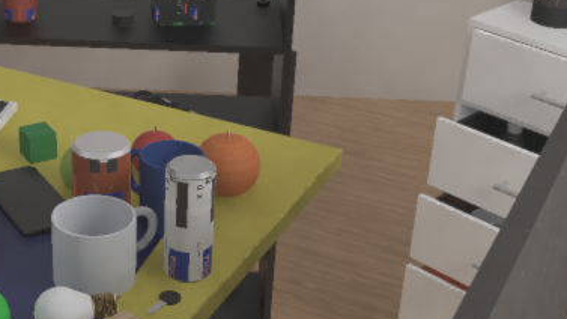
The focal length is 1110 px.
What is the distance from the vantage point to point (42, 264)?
1214 mm

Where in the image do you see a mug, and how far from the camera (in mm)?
(97,255), 1135 mm

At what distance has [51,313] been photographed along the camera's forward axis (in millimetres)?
1068

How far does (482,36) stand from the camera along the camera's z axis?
222.2 centimetres

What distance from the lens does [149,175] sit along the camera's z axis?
1.26 meters

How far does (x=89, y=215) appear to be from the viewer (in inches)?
47.64

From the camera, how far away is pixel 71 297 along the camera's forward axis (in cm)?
108.0

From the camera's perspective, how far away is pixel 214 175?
1.16 m

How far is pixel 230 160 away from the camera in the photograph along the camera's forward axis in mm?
1337

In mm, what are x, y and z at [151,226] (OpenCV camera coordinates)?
(-146, 74, 1222)
